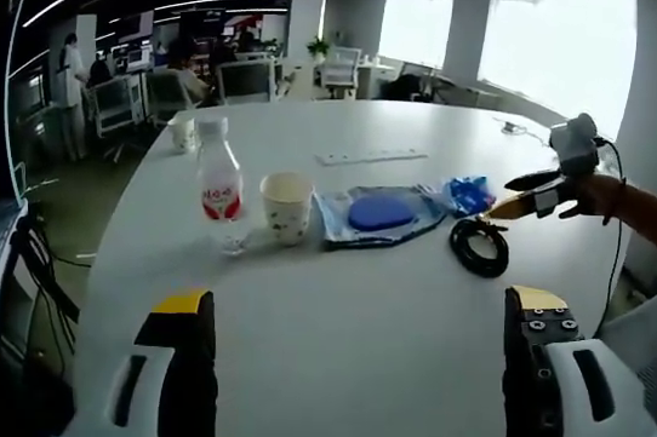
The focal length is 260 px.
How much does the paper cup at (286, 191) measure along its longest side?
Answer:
0.097 metres
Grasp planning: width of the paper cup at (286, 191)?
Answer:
0.057 metres
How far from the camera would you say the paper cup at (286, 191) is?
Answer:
0.340 metres
